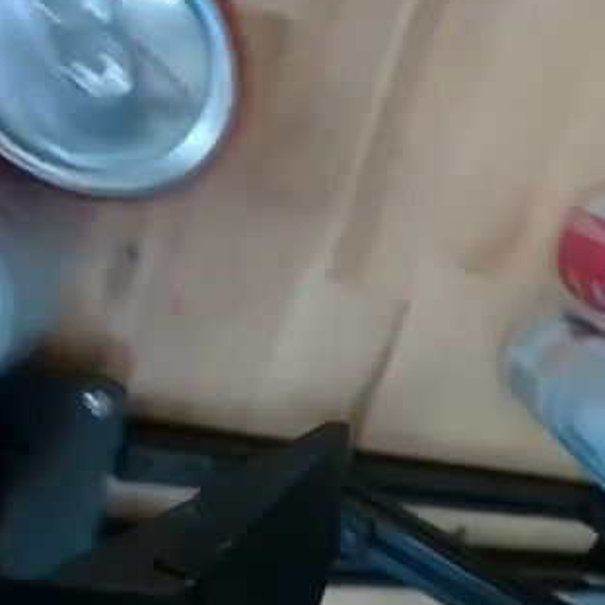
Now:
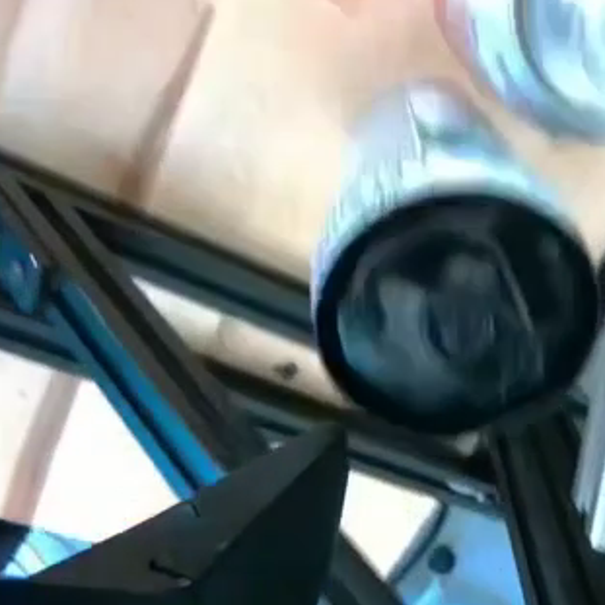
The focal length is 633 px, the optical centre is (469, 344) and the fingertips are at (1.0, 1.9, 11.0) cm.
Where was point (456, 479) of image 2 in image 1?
[588, 575]
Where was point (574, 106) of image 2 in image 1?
out of view
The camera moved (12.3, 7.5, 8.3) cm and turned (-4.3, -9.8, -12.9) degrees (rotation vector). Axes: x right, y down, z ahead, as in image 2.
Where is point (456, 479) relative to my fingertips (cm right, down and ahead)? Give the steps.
Match in image 1: (588, 575)
Lens distortion: small
With the camera's turn undone = (588, 575) rotated by (4.3, 9.8, 12.9) degrees = (648, 564)
Shift in x = 648 − 456 = 192 px
Pixels from centre = 648 − 469 = 179 px
Depth = (focal length × move right − pixels from centre × move ahead) / shift = (633 × 12.3 − 179 × 8.3) / 192 = (7785.9 − 1485.7) / 192 = 6300.2 / 192 = 32.8 cm
Right of the camera = (x − centre x) × depth / focal length = (456 − 469) × 32.8 / 633 = -0.7 cm
Down from the camera = (y − centre y) × depth / focal length = (479 − 344) × 32.8 / 633 = 7.0 cm
From the fingertips = (right, down, depth) − fingertips = (-0.7, 7.0, 32.8) − (1.0, 1.9, 11.0) = (-1.7, 5.1, 21.8) cm
Between the fingers? no
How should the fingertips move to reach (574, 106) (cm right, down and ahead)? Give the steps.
Match in image 1: out of view, so can't triangulate
Estimated depth ≈ 13.9 cm
Right of the camera = (x − centre x) × depth / focal length = (574 − 469) × 13.9 / 633 = 2.3 cm
Down from the camera = (y − centre y) × depth / focal length = (106 − 344) × 13.9 / 633 = -5.2 cm
From the fingertips = (right, down, depth) − fingertips = (2.3, -5.2, 13.9) − (1.0, 1.9, 11.0) = (1.3, -7.1, 2.9) cm
Between the fingers? no
